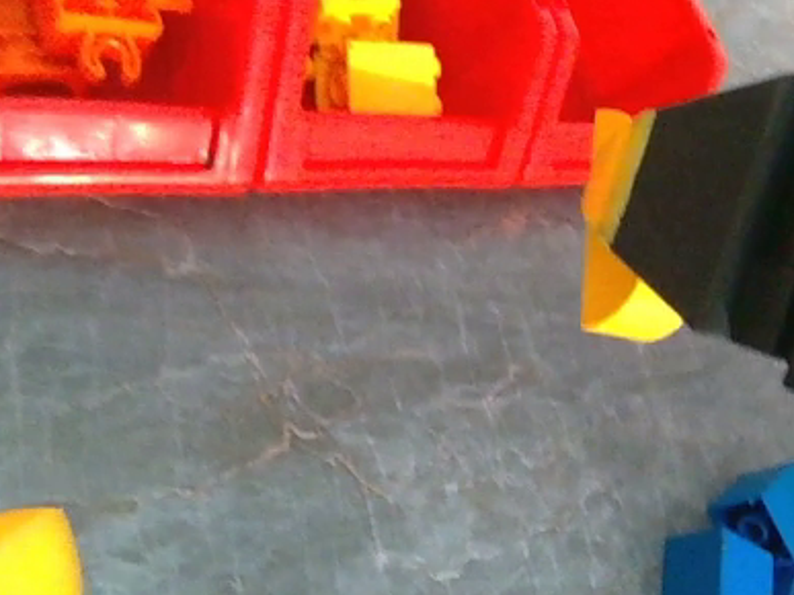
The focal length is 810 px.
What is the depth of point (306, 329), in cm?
29.5
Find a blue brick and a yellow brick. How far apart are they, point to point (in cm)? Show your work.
Blue brick: pixel (719, 579), depth ≈ 32.0 cm
Yellow brick: pixel (390, 72), depth ≈ 31.2 cm
Offset across the image ≈ 23.9 cm
Depth offset = 32.0 − 31.2 = 0.8 cm
Straight-line distance = √(offset across the image² + depth offset²) = √(23.9² + 0.8²) = 23.9 cm
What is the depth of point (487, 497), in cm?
31.1
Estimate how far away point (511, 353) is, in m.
0.347
